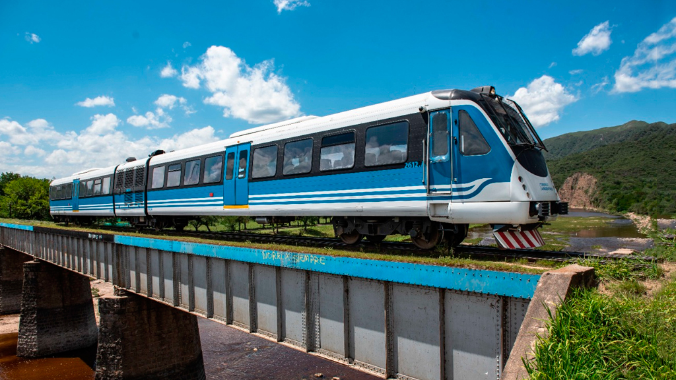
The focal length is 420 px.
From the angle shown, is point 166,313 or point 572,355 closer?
point 572,355

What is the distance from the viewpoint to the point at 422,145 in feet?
27.9

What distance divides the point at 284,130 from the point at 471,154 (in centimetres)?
565

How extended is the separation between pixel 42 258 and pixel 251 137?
777 inches

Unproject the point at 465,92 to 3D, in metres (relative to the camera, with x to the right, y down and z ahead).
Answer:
(2.52, -1.93, 8.25)

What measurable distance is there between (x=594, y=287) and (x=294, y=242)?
8.34m

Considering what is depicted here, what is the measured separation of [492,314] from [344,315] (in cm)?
289

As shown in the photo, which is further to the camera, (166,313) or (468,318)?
(166,313)

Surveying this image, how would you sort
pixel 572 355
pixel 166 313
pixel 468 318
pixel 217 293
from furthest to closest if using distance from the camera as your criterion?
1. pixel 166 313
2. pixel 217 293
3. pixel 468 318
4. pixel 572 355

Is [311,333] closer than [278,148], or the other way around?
[311,333]

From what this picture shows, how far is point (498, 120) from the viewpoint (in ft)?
26.0

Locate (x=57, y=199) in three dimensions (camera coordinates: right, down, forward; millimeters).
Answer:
(-19220, 657, 28578)

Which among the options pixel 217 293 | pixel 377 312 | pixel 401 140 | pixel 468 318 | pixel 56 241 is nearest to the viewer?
pixel 468 318

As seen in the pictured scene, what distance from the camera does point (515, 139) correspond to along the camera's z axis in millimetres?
8031

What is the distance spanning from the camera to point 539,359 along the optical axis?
4.50 metres

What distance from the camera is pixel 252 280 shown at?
10.1 meters

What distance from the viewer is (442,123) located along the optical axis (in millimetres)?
8289

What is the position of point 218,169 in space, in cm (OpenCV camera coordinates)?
(-398, -67, 1384)

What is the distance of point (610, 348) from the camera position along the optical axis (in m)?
4.41

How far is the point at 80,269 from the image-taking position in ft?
65.9

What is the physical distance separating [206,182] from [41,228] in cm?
1581

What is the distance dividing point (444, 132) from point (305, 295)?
4.35 meters

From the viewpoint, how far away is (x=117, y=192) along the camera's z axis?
66.5 ft
